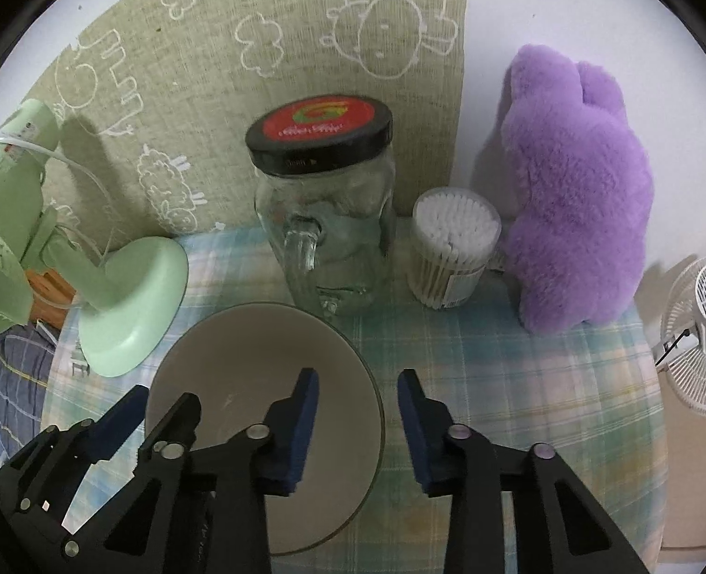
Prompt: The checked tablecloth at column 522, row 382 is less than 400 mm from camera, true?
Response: Yes.

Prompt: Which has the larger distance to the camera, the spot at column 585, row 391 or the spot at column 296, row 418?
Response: The spot at column 585, row 391.

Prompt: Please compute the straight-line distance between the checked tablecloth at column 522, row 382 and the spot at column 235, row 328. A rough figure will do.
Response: Approx. 194 mm.

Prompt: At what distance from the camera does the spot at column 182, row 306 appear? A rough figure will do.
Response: Approx. 237 mm.

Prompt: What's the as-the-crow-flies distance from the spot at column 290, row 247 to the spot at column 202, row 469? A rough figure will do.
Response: Approx. 103 mm.

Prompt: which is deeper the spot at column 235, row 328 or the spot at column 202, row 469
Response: The spot at column 235, row 328.

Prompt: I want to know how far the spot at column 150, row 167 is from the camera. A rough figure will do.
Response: Approx. 220 mm.

